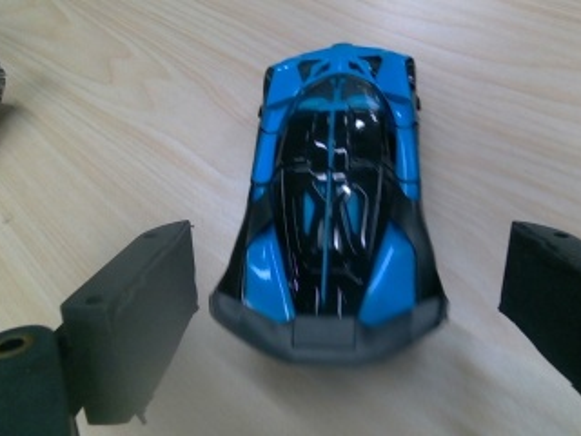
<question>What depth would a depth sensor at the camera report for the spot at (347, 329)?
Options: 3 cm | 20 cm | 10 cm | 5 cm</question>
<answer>10 cm</answer>
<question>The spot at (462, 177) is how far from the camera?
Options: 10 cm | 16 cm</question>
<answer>16 cm</answer>
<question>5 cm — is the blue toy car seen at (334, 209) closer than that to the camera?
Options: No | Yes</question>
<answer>No</answer>
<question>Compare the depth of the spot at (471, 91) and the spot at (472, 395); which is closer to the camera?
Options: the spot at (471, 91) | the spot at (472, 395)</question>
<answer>the spot at (472, 395)</answer>
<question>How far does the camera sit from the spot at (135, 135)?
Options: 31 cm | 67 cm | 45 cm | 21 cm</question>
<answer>21 cm</answer>
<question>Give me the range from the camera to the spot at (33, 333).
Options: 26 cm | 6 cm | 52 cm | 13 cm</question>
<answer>6 cm</answer>
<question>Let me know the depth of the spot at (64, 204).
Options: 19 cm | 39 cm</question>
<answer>19 cm</answer>
